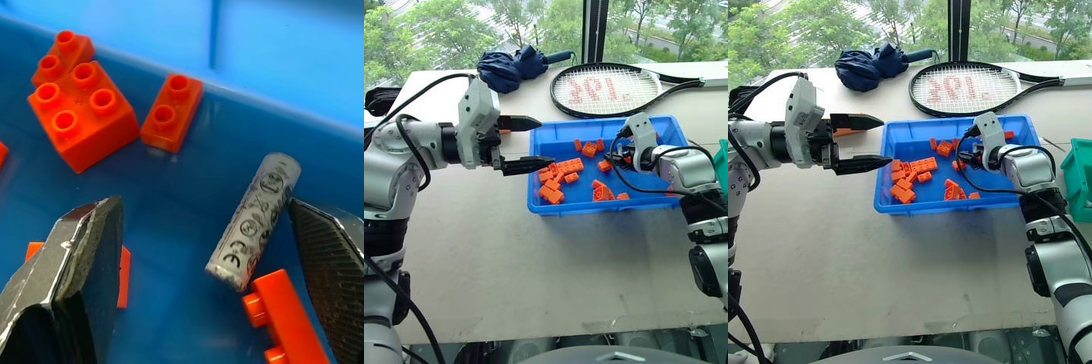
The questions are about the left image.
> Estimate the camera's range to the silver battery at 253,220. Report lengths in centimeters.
10.1 centimeters
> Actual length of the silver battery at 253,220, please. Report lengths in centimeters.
4.7 centimeters
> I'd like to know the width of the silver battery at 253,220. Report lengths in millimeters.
13 millimeters
